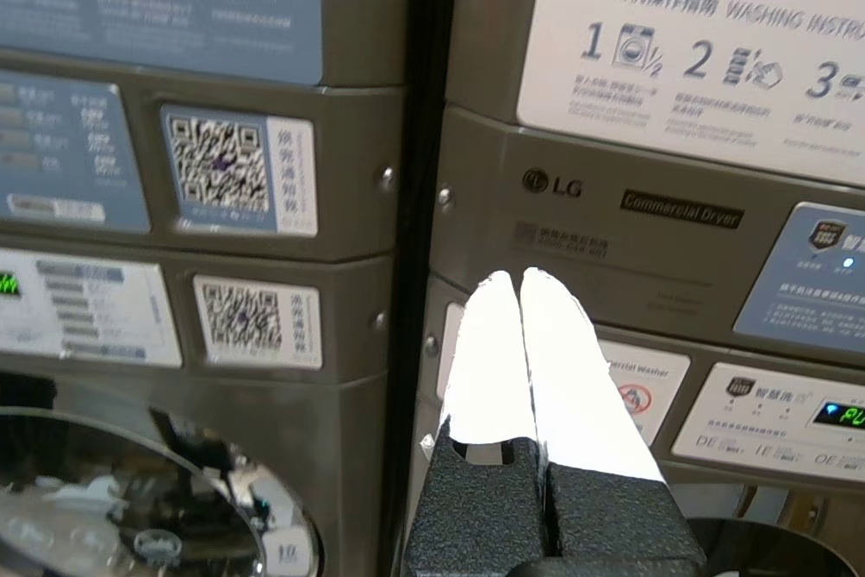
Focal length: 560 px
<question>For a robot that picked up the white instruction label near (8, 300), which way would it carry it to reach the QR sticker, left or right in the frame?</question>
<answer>Right</answer>
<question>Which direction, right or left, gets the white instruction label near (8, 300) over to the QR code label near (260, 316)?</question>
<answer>Right</answer>
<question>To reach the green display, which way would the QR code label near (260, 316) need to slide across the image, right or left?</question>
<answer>Right</answer>
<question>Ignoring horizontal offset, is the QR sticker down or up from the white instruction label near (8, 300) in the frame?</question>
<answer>Up</answer>
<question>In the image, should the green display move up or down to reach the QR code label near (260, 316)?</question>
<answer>Up</answer>
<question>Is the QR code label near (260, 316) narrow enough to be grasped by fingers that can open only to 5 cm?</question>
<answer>No</answer>
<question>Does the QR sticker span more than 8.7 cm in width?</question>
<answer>No</answer>
